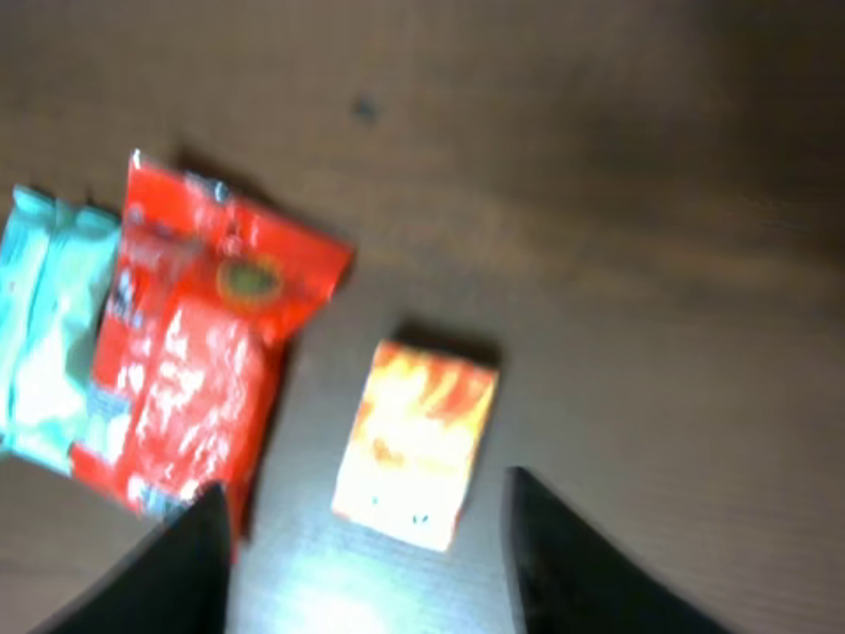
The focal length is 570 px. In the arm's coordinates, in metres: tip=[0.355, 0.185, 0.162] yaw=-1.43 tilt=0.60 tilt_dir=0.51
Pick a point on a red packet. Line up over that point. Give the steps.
Red packet: pixel (229, 273)
Going straight down, the gripper lands at: (440, 443)
Offset right in the image ≈ -0.093 m
Offset up in the image ≈ 0.072 m
Image right, in the arm's axes = (cos(yaw), sin(yaw)) = (cos(-1.43), sin(-1.43)) = (0.140, -0.990)
Image up, in the arm's axes = (-sin(yaw), cos(yaw)) = (0.990, 0.140)
Move = offset right * image right + offset up * image up = -0.093 * (0.140, -0.990) + 0.072 * (0.990, 0.140) = (0.058, 0.102) m
Goal = tip + move = (0.355, 0.185) + (0.058, 0.102) = (0.413, 0.287) m
Length of the move = sqrt(0.058^2 + 0.102^2) = 0.117 m
Already lined up (within 0.02 m)? 0.117 >= 0.02, so no
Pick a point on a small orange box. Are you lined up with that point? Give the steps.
Small orange box: pixel (428, 390)
Going straight down, the gripper lands at: (440, 443)
Offset right in the image ≈ -0.005 m
Offset up in the image ≈ 0.021 m
Image right, in the arm's axes = (cos(yaw), sin(yaw)) = (cos(-1.43), sin(-1.43)) = (0.140, -0.990)
Image up, in the arm's axes = (-sin(yaw), cos(yaw)) = (0.990, 0.140)
Move = offset right * image right + offset up * image up = -0.005 * (0.140, -0.990) + 0.021 * (0.990, 0.140) = (0.020, 0.008) m
Goal = tip + move = (0.355, 0.185) + (0.020, 0.008) = (0.375, 0.193) m
Length of the move = sqrt(0.020^2 + 0.008^2) = 0.022 m
Lined up (within 0.02 m)? 0.022 >= 0.02, so no
